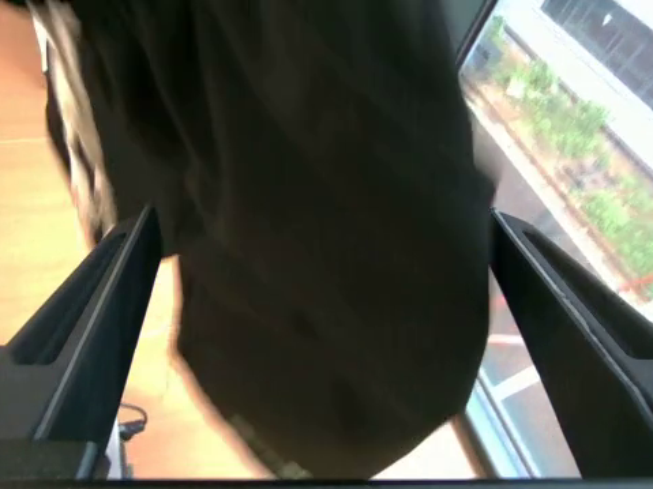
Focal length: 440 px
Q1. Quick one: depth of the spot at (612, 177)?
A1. I'd say 35.8 inches.

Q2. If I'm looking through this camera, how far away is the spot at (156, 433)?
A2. Approximately 40.6 inches.

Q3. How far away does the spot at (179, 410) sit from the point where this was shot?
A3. 42.3 inches or so.

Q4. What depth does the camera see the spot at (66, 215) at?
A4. Depth: 52.1 inches.

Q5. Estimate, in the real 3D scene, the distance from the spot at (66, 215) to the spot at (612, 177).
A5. approx 57.0 inches

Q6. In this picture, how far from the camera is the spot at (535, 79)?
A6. Maybe 40.3 inches.

